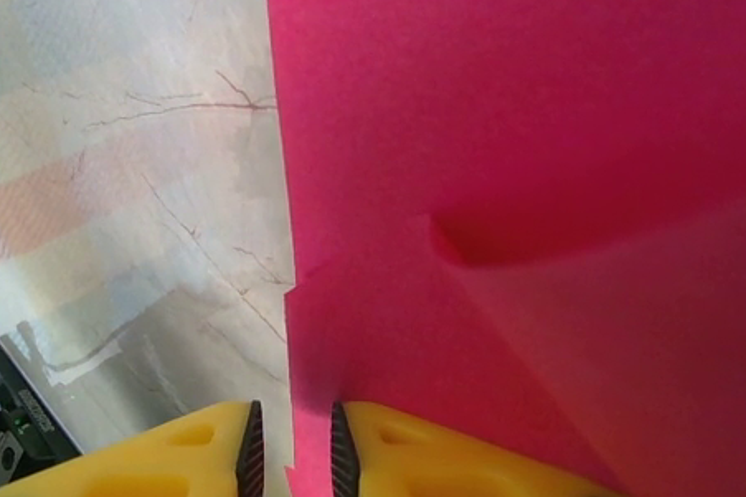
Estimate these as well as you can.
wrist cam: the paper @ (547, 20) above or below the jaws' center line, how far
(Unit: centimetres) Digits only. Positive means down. -6.2
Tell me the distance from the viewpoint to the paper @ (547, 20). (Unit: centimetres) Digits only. 4.9
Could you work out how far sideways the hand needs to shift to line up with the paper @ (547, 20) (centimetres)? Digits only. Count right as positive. +1.8
